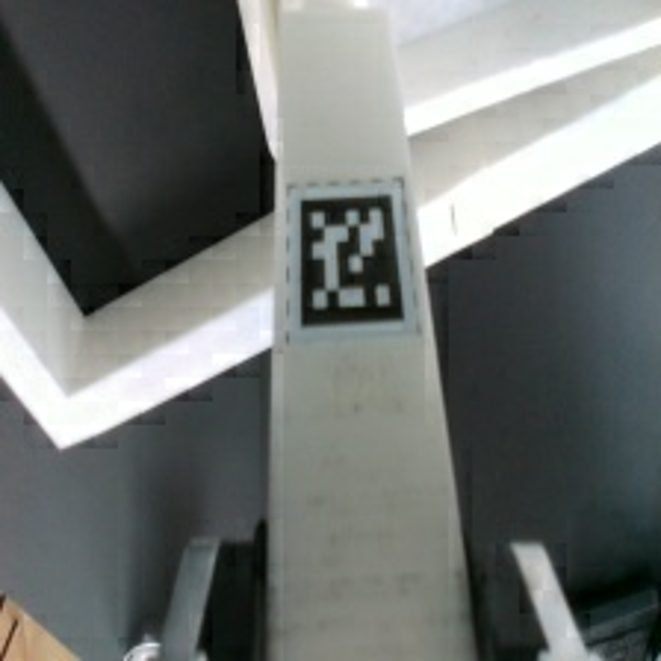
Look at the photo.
- Can you tell how far the point at (x=213, y=42) is from the camera?
A: 189 mm B: 391 mm
- A
- Estimate the camera's range to the point at (x=538, y=122).
A: 263 mm B: 133 mm C: 187 mm
- C
- Depth-wise, the point at (x=42, y=417) or the point at (x=538, y=60): which comes first?
A: the point at (x=538, y=60) B: the point at (x=42, y=417)
- A
- Find the distance between the point at (x=520, y=382) and the camera.
A: 619 mm B: 299 mm
- B
- camera to the point at (x=22, y=320) distance pls
A: 371 mm B: 118 mm C: 67 mm D: 209 mm
- D
- More than 160 mm between the camera and the point at (x=579, y=455)?
A: Yes B: No
- A
- What's the 3D distance the point at (x=579, y=455) to the point at (x=42, y=417)?
A: 343 mm B: 109 mm C: 193 mm
- A
